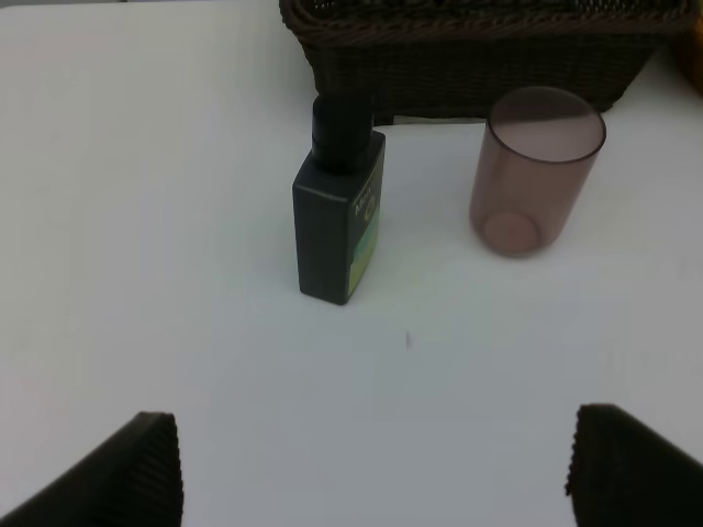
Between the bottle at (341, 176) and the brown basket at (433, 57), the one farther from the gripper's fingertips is the brown basket.
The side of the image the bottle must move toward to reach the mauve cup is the right.
